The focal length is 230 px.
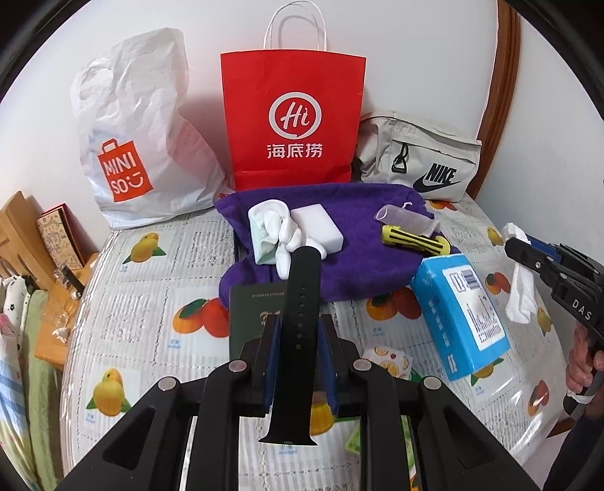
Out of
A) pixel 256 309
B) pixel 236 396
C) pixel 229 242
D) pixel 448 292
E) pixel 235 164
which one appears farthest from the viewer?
pixel 235 164

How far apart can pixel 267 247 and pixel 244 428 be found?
0.21 m

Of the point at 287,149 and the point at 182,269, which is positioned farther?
the point at 287,149

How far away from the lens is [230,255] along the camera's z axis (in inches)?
12.84

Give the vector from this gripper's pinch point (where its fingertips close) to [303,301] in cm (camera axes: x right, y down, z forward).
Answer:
(0.4, -1.1, 0.8)

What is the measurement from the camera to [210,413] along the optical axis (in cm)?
5.1

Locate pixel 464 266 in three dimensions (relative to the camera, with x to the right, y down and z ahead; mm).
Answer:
(227, 6, 258)

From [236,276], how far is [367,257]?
0.19 meters

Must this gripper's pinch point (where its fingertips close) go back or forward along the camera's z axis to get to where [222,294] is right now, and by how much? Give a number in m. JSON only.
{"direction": "forward", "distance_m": 0.127}

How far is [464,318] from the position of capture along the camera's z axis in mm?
211

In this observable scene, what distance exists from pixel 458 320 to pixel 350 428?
166 millimetres

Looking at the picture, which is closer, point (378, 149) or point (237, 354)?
point (237, 354)

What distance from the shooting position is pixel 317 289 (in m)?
0.14

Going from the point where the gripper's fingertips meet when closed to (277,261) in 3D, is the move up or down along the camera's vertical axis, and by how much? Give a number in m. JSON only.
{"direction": "up", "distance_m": 0.035}

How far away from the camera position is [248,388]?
0.07m

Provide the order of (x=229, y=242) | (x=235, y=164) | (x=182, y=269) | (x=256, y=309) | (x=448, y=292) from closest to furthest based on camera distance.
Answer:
(x=256, y=309), (x=448, y=292), (x=182, y=269), (x=229, y=242), (x=235, y=164)

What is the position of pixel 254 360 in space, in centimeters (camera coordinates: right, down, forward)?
(-1.6, 3.7, 8.0)

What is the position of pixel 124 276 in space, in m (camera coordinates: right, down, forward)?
(-0.275, 0.022, 0.291)

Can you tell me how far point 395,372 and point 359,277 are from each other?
120mm

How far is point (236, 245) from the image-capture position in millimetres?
302

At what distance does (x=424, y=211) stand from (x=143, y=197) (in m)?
0.48

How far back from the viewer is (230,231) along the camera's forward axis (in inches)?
14.18

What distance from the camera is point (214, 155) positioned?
36.3cm

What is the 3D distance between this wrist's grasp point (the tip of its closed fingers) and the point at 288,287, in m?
0.02

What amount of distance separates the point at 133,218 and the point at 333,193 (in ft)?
1.22

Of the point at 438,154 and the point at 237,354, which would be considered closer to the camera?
the point at 237,354

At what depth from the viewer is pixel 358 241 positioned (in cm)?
35.4
